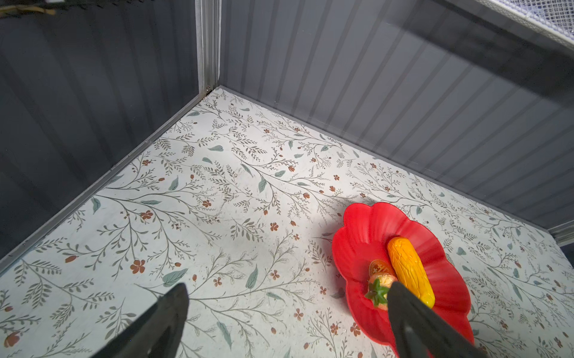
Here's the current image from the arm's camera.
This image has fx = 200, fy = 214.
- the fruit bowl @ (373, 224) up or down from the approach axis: down
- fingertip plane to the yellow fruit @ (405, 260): 20.0 centimetres
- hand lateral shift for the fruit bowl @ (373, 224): 18.0 centimetres to the right
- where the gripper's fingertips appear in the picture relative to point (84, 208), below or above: below
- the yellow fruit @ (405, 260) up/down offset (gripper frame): 19.9 centimetres down
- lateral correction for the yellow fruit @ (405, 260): right
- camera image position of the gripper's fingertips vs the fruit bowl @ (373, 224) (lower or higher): lower
